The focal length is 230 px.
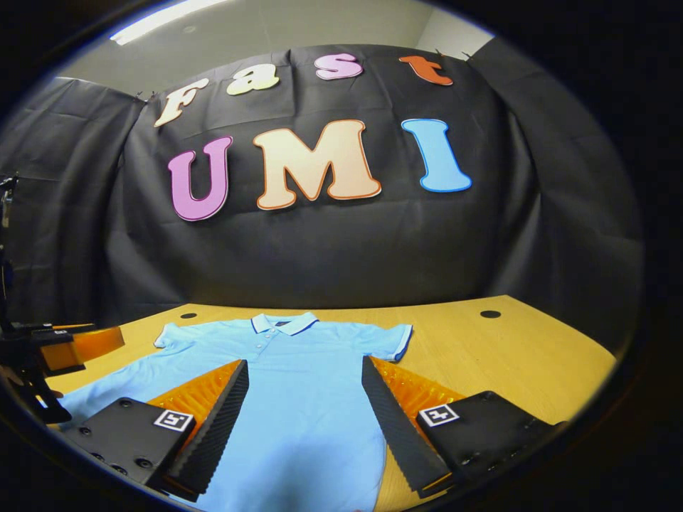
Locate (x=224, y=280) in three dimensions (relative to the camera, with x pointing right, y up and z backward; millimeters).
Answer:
(-375, -90, -663)

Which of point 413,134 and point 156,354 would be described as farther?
point 413,134

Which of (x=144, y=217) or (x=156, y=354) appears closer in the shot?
(x=156, y=354)

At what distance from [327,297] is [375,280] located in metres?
0.151

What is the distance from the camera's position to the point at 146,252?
24.98 inches

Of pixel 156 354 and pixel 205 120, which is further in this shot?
pixel 205 120

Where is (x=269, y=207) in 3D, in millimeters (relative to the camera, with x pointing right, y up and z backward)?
(-206, 164, -632)

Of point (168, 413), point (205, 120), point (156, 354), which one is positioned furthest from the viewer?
point (205, 120)

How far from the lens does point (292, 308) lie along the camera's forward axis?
0.678 metres

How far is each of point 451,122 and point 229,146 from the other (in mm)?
769

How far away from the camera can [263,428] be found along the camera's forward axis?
173mm

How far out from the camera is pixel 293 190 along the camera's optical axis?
63.1 cm

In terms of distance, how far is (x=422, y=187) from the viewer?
0.618 m

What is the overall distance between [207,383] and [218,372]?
0.64 inches

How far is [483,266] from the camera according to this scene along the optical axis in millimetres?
625

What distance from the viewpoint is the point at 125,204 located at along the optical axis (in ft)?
2.027

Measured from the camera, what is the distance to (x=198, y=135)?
0.607 metres

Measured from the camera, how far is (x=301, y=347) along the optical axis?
0.390 m

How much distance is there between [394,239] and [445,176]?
284 millimetres

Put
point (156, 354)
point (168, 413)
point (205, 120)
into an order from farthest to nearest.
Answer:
point (205, 120) > point (156, 354) > point (168, 413)

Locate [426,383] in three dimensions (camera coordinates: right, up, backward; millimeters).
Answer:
(51, -79, -102)

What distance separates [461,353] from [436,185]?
51.7cm

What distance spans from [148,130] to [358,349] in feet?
4.130
